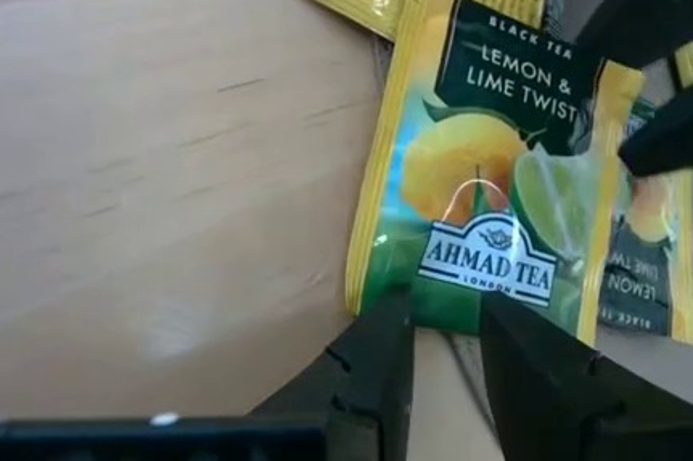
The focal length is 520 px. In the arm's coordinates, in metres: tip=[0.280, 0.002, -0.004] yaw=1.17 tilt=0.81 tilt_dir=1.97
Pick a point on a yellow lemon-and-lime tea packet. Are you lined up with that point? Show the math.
Yellow lemon-and-lime tea packet: at (486, 190)
Spot straight below the gripper: (449, 311)
Gap right in the image ≈ 0.001 m
Gap up in the image ≈ 0.024 m
Image right, in the arm's axes = (cos(yaw), sin(yaw)) = (cos(1.17), sin(1.17)) = (0.390, 0.921)
Image up, in the arm's axes = (-sin(yaw), cos(yaw)) = (-0.921, 0.390)
Move = gap right × image right + gap up × image up = 0.001 × (0.390, 0.921) + 0.024 × (-0.921, 0.390) = (-0.022, 0.010) m
Goal = tip + move = (0.280, 0.002) + (-0.022, 0.010) = (0.258, 0.012) m
Distance to move = √((-0.022)² + 0.010²) = 0.024 m
Lined up (within 0.02 m)? 0.024 ≥ 0.02, so no
